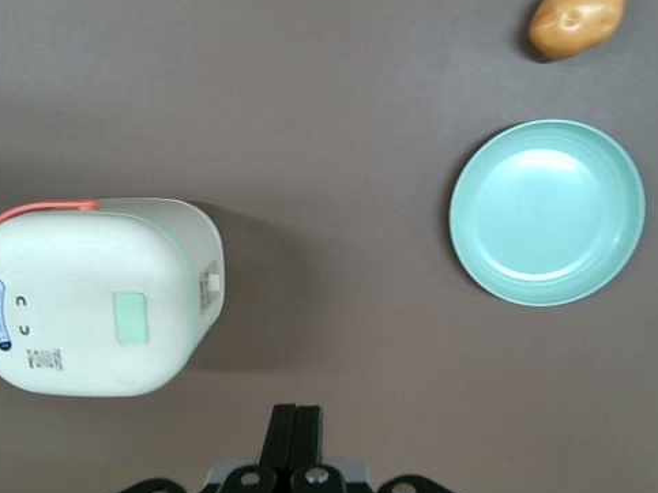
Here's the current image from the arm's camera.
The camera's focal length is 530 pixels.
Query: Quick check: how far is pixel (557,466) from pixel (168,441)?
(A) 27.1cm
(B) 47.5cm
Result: (B) 47.5cm
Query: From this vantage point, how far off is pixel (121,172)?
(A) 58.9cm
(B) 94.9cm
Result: (A) 58.9cm
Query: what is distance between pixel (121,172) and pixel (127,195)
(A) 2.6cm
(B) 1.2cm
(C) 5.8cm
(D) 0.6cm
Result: (A) 2.6cm
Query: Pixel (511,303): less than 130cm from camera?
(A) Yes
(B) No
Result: (A) Yes
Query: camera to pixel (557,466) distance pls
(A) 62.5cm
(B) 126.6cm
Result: (A) 62.5cm
